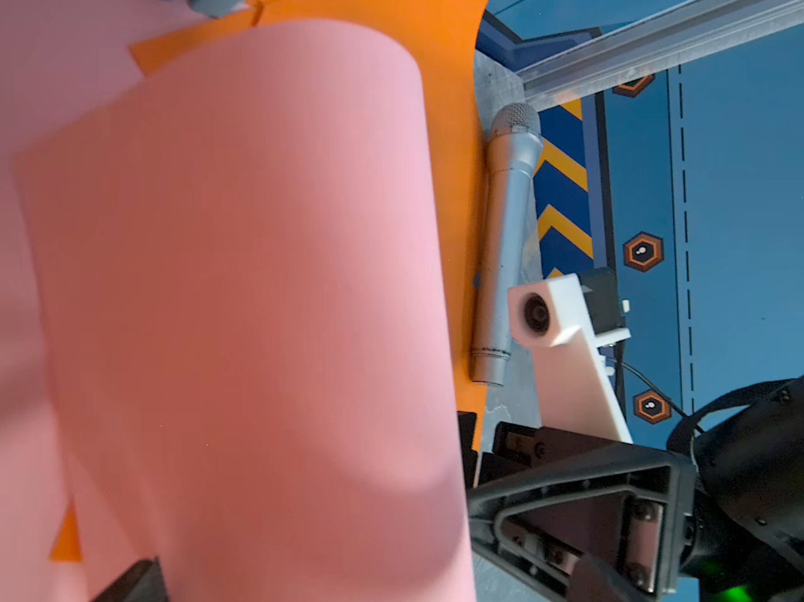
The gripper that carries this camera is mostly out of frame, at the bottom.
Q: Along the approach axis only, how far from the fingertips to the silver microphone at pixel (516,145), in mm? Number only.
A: 333
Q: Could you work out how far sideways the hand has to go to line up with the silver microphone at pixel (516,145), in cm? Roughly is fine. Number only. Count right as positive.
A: +13
